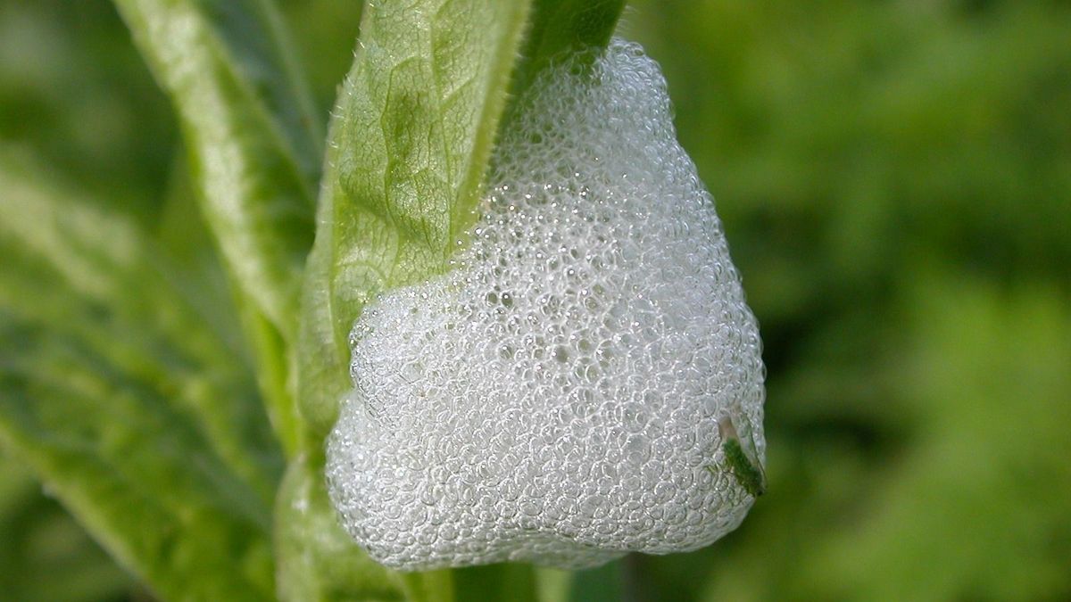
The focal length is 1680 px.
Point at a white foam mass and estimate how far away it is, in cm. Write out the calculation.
Position in the image: (558, 353)
Edge pixels: (464, 564), (660, 75)
Size in pixels = √((660 - 464)² + (564 - 75)²) = 527 px
Physical size ≈ 1.8 cm
Depth = focal length · physical size / size in pixels = 1680 · 1.8 / 527 = 5.7 cm
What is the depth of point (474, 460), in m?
0.058
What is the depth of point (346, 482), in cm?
5.9
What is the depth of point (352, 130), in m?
0.051
